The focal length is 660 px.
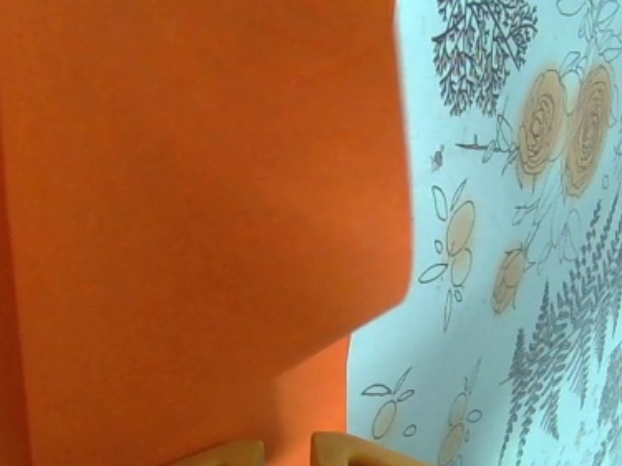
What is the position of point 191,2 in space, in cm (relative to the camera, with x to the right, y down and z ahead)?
(-1.3, -2.5, 6.9)

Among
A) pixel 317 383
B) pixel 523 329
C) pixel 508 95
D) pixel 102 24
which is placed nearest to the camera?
pixel 102 24

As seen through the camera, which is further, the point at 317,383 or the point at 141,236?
the point at 317,383

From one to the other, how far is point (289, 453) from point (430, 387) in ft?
0.181

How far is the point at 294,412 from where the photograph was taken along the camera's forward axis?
10.0 centimetres

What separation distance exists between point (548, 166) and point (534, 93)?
0.089 ft

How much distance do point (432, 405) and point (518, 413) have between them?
0.234 feet

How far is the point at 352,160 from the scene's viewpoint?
98 millimetres

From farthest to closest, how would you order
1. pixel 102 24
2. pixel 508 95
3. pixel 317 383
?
1. pixel 508 95
2. pixel 317 383
3. pixel 102 24

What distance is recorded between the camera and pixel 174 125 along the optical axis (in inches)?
2.80

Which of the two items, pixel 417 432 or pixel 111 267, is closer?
pixel 111 267

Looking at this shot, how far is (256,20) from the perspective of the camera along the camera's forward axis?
77 millimetres

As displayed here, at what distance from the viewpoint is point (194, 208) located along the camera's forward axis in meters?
0.076

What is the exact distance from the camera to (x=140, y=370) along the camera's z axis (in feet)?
0.243

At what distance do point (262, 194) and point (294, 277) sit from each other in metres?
0.015

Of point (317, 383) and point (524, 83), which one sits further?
point (524, 83)

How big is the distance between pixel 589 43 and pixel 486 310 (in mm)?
77

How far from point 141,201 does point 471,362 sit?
11.6cm

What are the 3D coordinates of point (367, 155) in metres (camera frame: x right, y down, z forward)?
(0.009, -0.012, 0.101)

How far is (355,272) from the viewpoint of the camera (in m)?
0.106

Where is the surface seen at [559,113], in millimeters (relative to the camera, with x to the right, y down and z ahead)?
(64, -31, 171)

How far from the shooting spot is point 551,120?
6.56 inches

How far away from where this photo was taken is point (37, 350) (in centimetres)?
6.3
